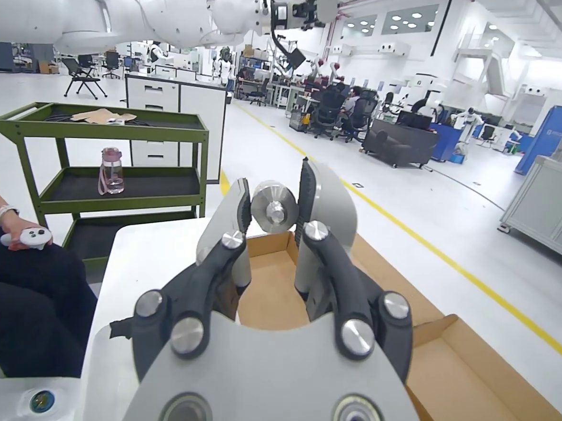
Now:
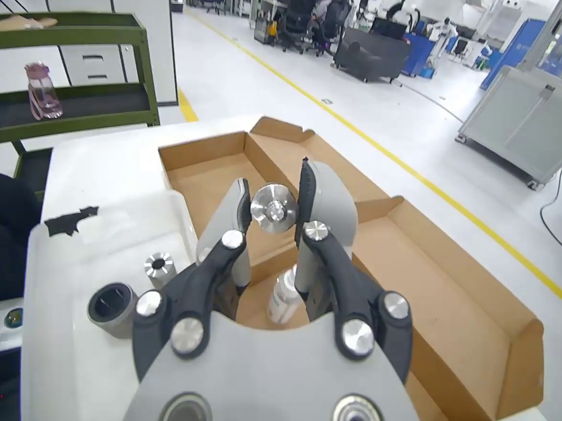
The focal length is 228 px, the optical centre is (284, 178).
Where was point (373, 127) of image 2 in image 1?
[406, 212]
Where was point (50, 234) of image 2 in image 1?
[111, 336]
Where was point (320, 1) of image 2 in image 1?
[349, 98]
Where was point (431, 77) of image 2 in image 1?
[461, 162]
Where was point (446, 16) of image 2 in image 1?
[469, 106]
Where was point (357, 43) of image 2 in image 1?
[384, 132]
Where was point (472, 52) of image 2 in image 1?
[500, 137]
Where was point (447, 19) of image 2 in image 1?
[471, 109]
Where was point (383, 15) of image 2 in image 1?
[408, 109]
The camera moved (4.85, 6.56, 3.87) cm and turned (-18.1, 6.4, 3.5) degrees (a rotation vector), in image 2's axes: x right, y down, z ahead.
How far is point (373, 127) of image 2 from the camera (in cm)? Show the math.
Match in image 1: (406, 212)
Lens distortion: small
With the camera's turn undone = (406, 212) rotated by (18.1, -6.4, -3.5) degrees = (375, 133)
Shift in y = 133 − 127 = 6 px, too small to triangulate
Estimated depth ≈ 210.4 cm
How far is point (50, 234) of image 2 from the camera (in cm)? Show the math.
Match in image 1: (111, 336)
Lens distortion: too large to triangulate
Estimated depth ≈ 29.5 cm
